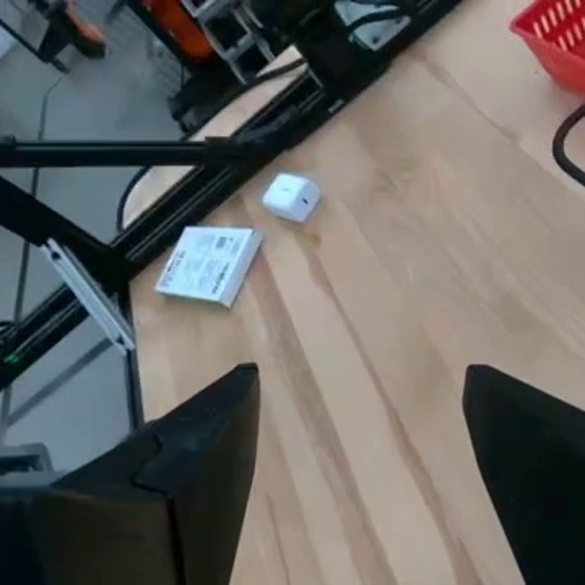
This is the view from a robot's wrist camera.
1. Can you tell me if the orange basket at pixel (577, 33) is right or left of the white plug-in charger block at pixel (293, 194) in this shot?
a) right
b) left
a)
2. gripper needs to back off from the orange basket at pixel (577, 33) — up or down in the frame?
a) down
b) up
a)
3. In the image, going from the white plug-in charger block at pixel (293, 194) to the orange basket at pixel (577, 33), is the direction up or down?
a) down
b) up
b)
